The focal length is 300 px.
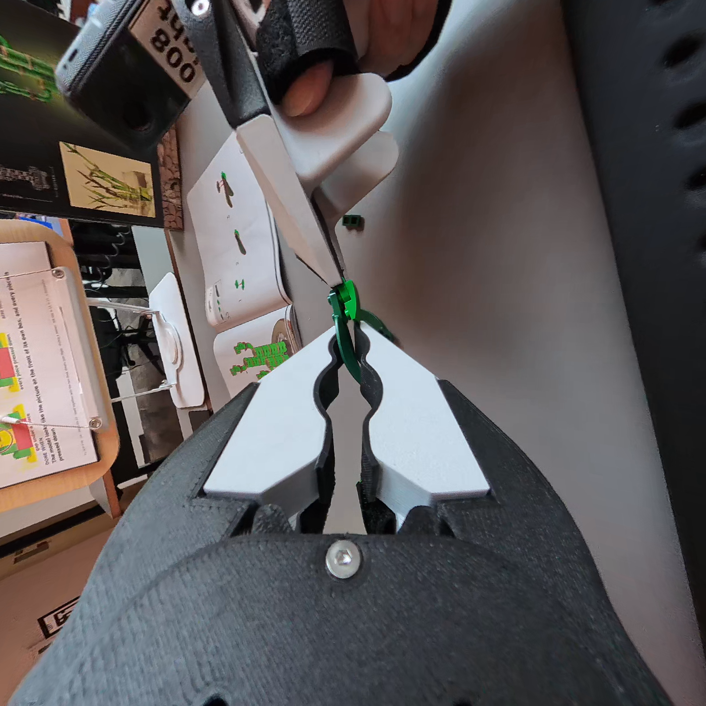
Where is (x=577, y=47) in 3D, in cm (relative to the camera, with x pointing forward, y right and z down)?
(12.4, 9.4, -12.7)

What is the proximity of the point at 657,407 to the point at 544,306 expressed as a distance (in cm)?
6.4

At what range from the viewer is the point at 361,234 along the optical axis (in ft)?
0.746

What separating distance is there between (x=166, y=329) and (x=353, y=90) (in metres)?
0.528

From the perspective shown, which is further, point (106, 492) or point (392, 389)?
point (106, 492)

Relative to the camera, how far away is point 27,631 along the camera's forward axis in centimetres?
463.0

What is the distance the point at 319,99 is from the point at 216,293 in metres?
0.319

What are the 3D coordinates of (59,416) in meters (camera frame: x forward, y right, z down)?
(0.363, -0.361, 0.077)

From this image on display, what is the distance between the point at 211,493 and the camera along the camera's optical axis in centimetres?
6.5

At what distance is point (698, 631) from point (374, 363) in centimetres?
20.0

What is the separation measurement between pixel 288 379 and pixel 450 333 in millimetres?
130

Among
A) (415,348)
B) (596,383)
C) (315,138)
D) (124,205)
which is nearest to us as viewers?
(315,138)

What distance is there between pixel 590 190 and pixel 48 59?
50.6 cm

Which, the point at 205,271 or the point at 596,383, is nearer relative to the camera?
the point at 596,383

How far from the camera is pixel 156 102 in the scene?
0.548 ft

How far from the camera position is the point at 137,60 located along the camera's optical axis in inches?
5.90

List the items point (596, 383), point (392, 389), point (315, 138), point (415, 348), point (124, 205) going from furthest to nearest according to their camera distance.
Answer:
point (124, 205), point (415, 348), point (596, 383), point (315, 138), point (392, 389)

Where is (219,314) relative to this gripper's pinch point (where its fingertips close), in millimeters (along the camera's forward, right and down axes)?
(228, -171, -35)

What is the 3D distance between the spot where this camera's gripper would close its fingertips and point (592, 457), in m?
0.143

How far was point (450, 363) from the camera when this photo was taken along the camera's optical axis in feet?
0.647

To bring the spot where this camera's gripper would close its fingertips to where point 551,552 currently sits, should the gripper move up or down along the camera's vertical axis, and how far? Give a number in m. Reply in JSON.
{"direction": "down", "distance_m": 0.051}

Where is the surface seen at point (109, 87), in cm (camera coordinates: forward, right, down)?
(15.2, -12.5, -13.6)

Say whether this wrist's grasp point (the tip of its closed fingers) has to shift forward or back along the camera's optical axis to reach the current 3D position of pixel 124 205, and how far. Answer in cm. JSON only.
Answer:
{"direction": "forward", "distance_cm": 22.3}

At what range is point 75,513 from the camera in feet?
13.654

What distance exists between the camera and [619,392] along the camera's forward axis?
0.468ft

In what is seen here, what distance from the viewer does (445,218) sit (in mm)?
184

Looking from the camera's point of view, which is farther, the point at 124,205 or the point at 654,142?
the point at 124,205
